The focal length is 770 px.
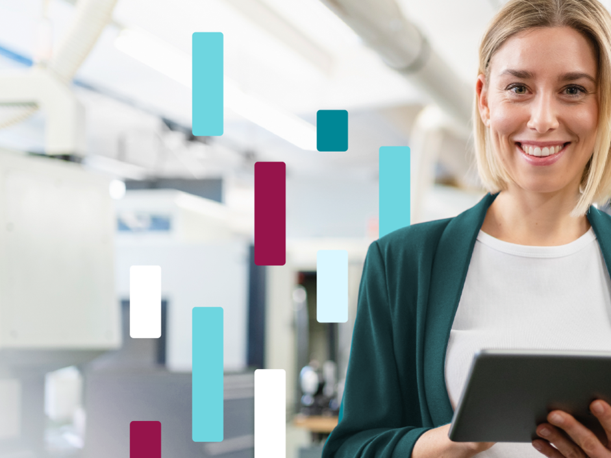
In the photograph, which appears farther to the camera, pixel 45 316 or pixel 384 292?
pixel 45 316

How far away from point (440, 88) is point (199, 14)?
1863 mm

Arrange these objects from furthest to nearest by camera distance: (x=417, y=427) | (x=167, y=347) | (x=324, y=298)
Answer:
(x=167, y=347) > (x=324, y=298) > (x=417, y=427)

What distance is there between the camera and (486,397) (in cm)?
77

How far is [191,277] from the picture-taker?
493 cm

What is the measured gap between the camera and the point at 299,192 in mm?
9002

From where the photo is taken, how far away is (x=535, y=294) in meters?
1.01

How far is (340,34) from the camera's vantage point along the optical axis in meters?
5.38

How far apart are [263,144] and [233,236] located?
2.41 metres

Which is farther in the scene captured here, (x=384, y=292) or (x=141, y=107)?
(x=141, y=107)

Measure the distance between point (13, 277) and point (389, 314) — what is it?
1075 millimetres

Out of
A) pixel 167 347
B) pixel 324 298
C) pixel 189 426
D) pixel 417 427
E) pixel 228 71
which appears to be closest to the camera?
pixel 417 427

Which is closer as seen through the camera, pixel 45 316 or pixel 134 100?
pixel 45 316

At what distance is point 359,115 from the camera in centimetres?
641

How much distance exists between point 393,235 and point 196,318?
1.60 meters

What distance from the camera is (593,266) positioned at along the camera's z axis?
3.38 feet

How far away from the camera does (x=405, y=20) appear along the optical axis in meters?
3.02

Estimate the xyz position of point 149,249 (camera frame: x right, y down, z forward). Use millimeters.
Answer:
(-978, 129, 5036)

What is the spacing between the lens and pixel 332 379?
5.10 meters

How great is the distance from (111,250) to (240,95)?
2.08 meters

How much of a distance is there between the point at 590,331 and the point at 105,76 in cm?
564

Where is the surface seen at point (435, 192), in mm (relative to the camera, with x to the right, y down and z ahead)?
(1378, -383, 8136)

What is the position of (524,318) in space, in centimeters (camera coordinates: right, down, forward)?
(29, 12, 100)
